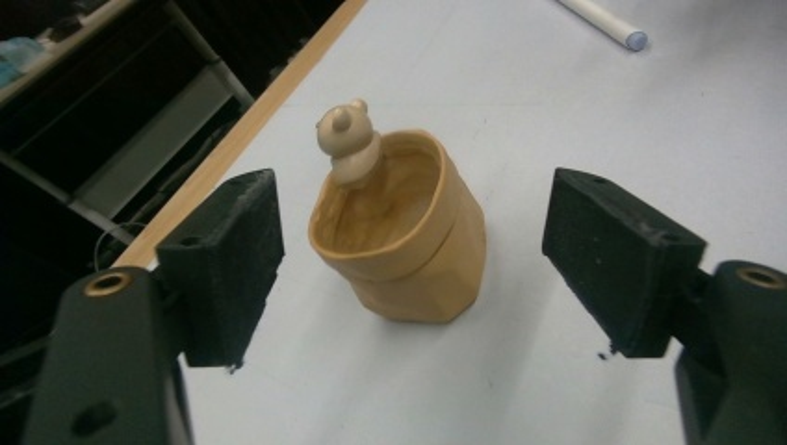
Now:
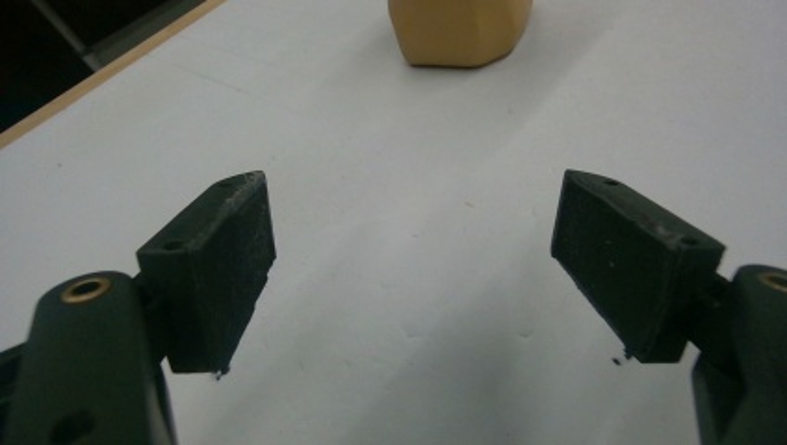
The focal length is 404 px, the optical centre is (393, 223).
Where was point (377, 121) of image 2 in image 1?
[363, 399]
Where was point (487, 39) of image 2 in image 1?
[451, 305]
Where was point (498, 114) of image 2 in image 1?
[479, 389]
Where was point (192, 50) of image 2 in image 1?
hidden
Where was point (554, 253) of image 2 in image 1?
on the gripper
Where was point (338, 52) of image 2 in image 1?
[310, 290]
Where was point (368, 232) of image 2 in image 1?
out of view
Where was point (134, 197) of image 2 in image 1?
out of view
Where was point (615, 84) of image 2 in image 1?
[585, 342]
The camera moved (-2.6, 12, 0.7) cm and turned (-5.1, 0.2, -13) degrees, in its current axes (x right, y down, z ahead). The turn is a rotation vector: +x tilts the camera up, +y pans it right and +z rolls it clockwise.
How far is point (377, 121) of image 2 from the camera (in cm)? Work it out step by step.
In image 1: (363, 399)
Lens distortion: small
With the camera's turn undone = (363, 399) rotated by (5.1, -0.2, 13) degrees = (329, 347)
Parallax in y = 347 - 121 = 226 px
Pixels from centre = 347 - 223 = 124 px
Depth = (focal length · move down - pixels from centre · move ahead) / parallax = (404 · 12 - 124 · 0.7) / 226 = (4848 - 86.8) / 226 = 4761.2 / 226 = 21.1 cm
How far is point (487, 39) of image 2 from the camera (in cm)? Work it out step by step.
In image 1: (451, 305)
Lens distortion: small
With the camera's turn undone = (451, 305) rotated by (5.1, -0.2, 13) degrees = (433, 279)
Parallax in y = 279 - 39 = 240 px
Pixels from centre = 279 - 223 = 56 px
Depth = (focal length · move down - pixels from centre · move ahead) / parallax = (404 · 12 - 56 · 0.7) / 240 = (4848 - 39.2) / 240 = 4808.8 / 240 = 20.0 cm
